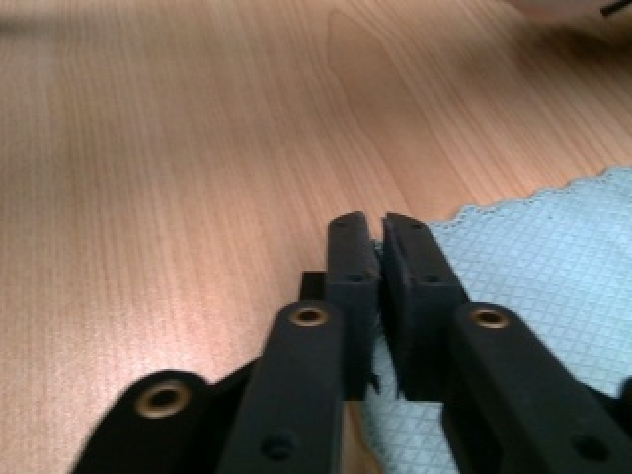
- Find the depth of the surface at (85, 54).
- Estimated at 6.1 inches.
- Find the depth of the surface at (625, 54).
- Estimated at 6.4 inches.
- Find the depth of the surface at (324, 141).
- Estimated at 5.4 inches.
